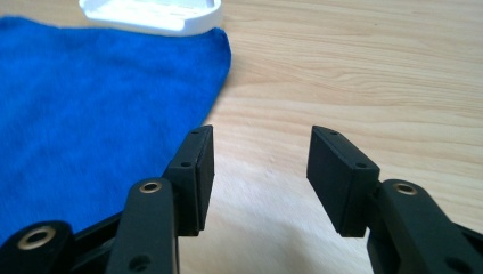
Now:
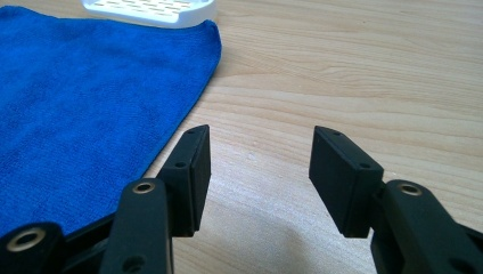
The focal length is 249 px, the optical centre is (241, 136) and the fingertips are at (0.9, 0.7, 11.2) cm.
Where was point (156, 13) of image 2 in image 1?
[160, 20]
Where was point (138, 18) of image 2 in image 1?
[142, 26]
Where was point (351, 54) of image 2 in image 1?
[365, 59]
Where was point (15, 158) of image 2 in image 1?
[22, 173]
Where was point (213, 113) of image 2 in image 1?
[226, 126]
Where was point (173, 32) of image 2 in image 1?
[179, 40]
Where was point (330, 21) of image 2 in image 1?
[341, 24]
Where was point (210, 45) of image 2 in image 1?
[219, 54]
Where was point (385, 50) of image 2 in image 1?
[401, 54]
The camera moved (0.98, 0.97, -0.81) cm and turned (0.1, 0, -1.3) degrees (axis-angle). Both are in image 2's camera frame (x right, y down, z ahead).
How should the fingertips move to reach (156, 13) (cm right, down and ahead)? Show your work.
In image 1: (160, 20)
Lens distortion: small
Without the rotation = (160, 20) rotated by (-0.1, 0, 1.3) degrees = (163, 19)
Shift in x = 163 − 156 = 7 px, too small to triangulate
Depth ≈ 26.3 cm
Right of the camera ≈ -9.0 cm
Down from the camera ≈ -13.2 cm
Offset = (right, down, depth) − fingertips = (-9.0, -13.2, 26.3) − (0.9, 0.7, 11.2) = (-9.9, -13.9, 15.1) cm
If I closed now, would that point be between the fingertips? no
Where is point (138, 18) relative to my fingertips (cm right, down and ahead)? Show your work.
In image 1: (142, 26)
Lens distortion: small
Without the rotation = (142, 26) rotated by (-0.1, 0, 1.3) degrees = (145, 24)
Shift in x = 145 − 138 = 7 px, too small to triangulate
Depth ≈ 25.4 cm
Right of the camera ≈ -10.6 cm
Down from the camera ≈ -12.2 cm
Offset = (right, down, depth) − fingertips = (-10.6, -12.2, 25.4) − (0.9, 0.7, 11.2) = (-11.5, -12.9, 14.2) cm
If I closed now, would that point be between the fingertips? no
